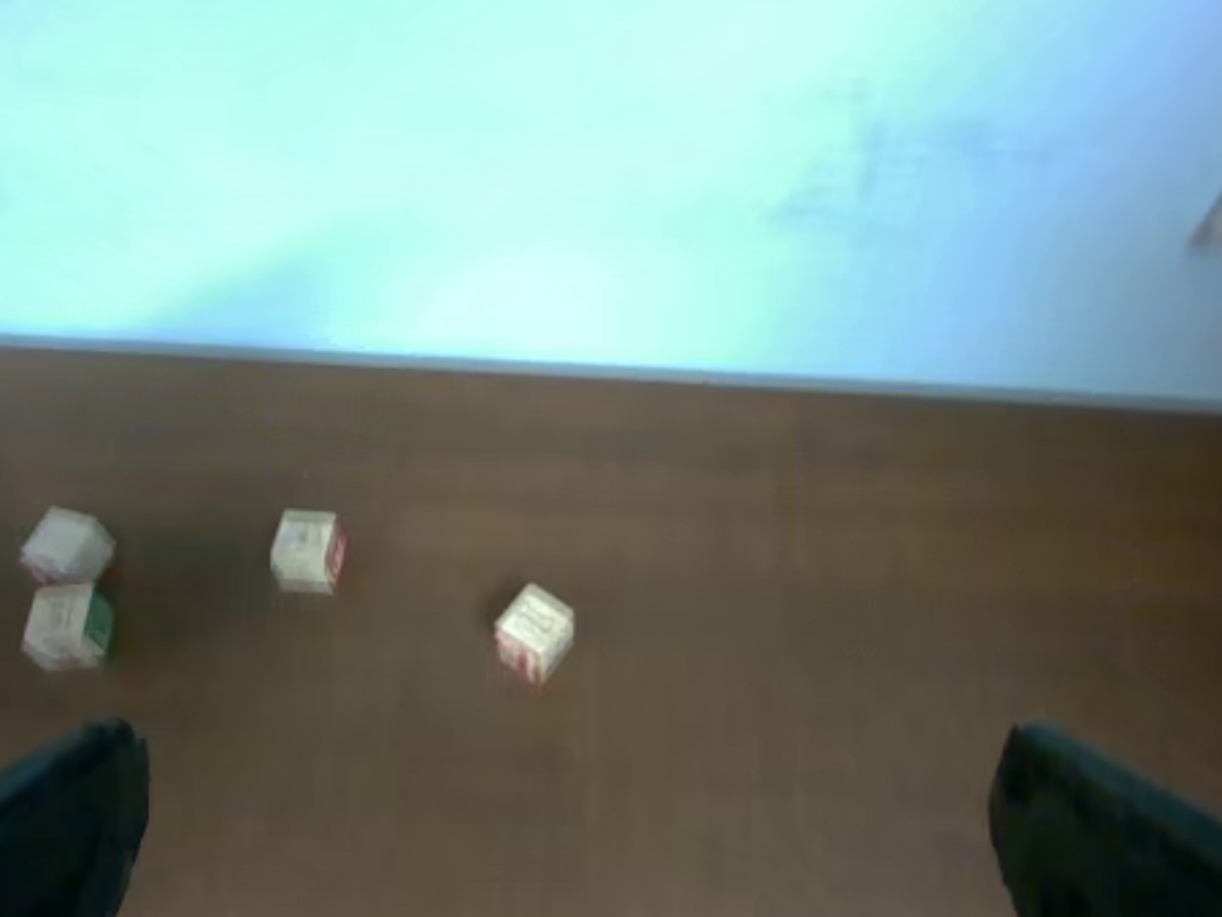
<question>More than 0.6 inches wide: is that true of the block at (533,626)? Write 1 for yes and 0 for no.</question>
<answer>1</answer>
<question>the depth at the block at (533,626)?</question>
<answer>Roughly 45.6 centimetres.</answer>
